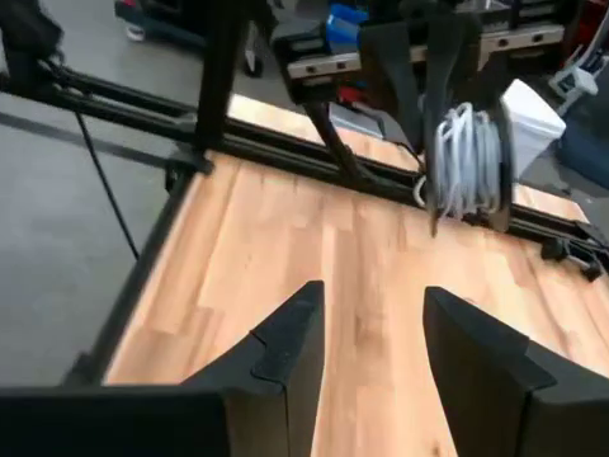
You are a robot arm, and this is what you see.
Q: What distance is there between the surface at (241, 84) and the surface at (602, 140)?
[A] 1.928 metres
[B] 1.168 metres
A: [A]
Q: For this image, determine the depth of the surface at (602, 140).
[A] 1.972 metres
[B] 3.042 metres
A: [A]
Q: Is the surface at (432, 387) or is the surface at (300, 245) the farther one from the camera?
[A] the surface at (300, 245)
[B] the surface at (432, 387)
A: [A]
Q: I want to know how far the surface at (551, 111) is from the camera.
[A] 0.644 metres
[B] 1.709 metres
[C] 1.049 metres
A: [B]
